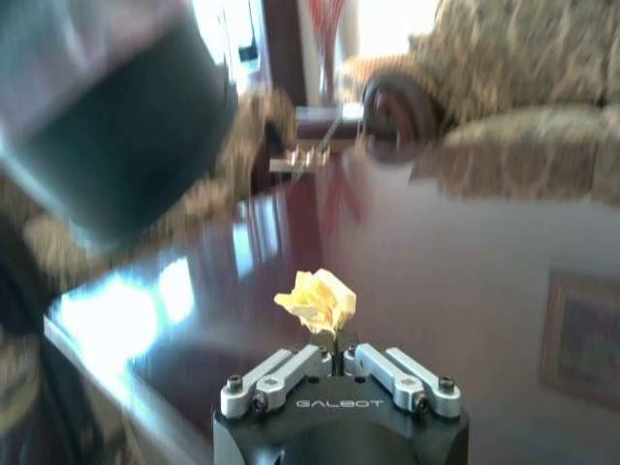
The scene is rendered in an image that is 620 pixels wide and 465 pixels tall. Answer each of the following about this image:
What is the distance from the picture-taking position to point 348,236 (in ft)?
1.538

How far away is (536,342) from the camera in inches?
9.79

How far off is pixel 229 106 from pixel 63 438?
2.519 feet

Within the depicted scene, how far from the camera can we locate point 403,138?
1346 millimetres

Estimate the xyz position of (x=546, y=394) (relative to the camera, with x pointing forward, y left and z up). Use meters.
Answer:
(0.209, -0.155, -0.078)

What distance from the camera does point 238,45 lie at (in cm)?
256.6

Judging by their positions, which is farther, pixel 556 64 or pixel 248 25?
pixel 248 25

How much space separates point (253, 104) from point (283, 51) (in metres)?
1.482

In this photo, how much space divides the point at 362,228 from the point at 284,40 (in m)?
2.271

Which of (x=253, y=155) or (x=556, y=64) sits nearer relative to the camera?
(x=253, y=155)

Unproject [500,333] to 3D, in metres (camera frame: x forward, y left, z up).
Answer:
(0.262, -0.156, -0.060)

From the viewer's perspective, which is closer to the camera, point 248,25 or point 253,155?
point 253,155

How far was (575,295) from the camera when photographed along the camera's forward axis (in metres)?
0.286

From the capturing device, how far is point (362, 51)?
7.518 ft

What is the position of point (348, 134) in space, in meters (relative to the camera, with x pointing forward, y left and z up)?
(1.622, -0.176, 0.404)

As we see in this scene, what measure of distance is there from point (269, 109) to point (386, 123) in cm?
53.8

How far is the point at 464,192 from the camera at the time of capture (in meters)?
0.560

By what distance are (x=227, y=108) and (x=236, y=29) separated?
252.3 centimetres

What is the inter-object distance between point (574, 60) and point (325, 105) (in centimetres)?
146.0

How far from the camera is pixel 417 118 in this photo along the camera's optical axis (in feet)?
4.261

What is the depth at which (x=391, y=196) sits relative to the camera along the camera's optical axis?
59.5 centimetres

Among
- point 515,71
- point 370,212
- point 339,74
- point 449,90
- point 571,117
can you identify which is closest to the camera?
point 370,212

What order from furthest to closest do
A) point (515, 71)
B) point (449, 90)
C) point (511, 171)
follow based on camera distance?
point (515, 71) > point (449, 90) > point (511, 171)
